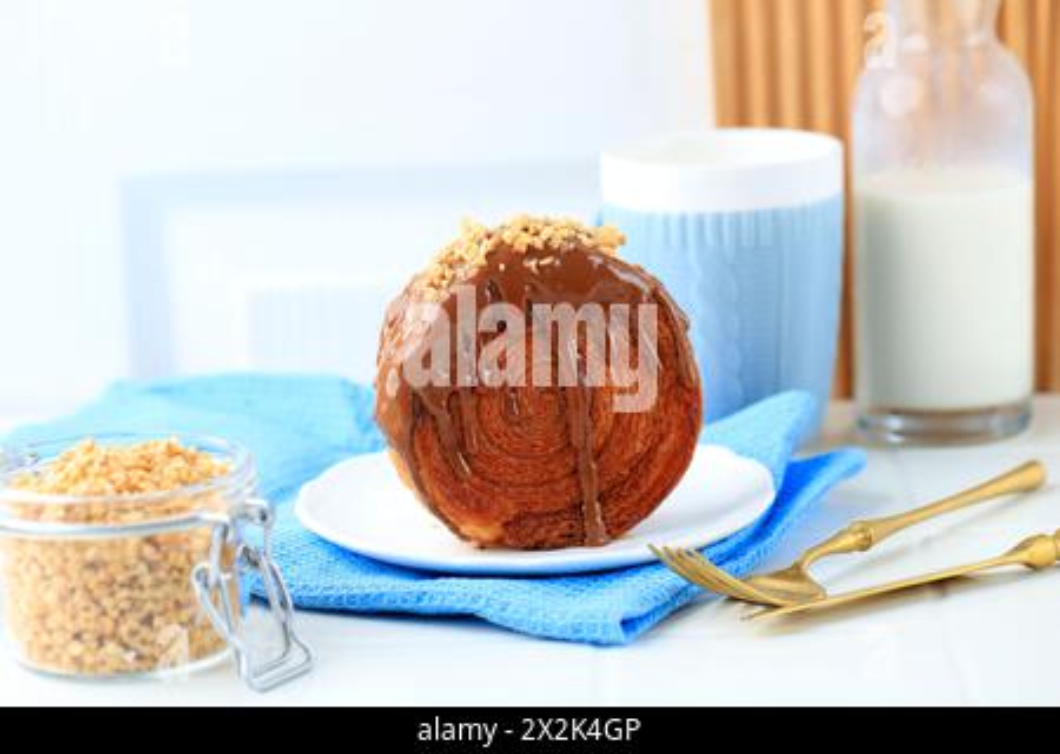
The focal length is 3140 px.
The span of the chocolate glazed pastry located at (538, 392) from edge to edge is 11 centimeters.
The width across the gold fork located at (839, 543) works out to 2 centimeters.
Looking through the camera, the white ceramic plate located at (427, 545) is about 100 centimeters away.
Along its longest axis, the white ceramic plate located at (427, 545) measures 15 centimeters.
The z-distance from the camera to the gold fork located at (839, 543) is 101 centimeters.
